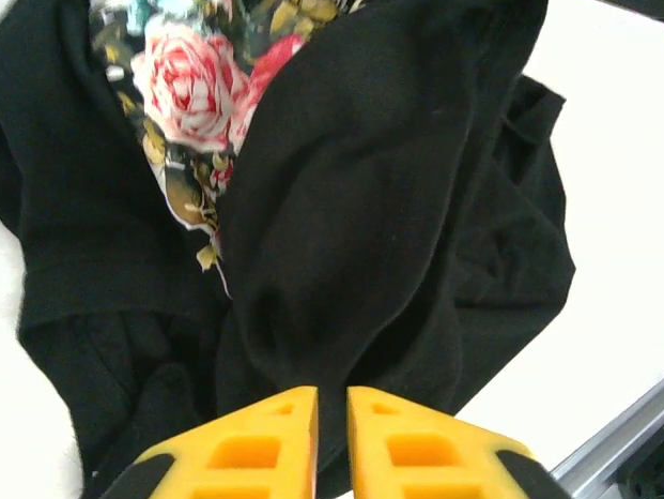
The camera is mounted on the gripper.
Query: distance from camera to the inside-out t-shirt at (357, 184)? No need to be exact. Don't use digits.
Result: six inches
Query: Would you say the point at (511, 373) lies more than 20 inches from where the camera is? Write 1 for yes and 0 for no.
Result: 0
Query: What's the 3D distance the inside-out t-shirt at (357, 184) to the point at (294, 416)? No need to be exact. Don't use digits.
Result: four inches
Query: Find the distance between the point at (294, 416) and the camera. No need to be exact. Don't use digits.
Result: three inches
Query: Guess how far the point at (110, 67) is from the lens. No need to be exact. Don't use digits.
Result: eight inches
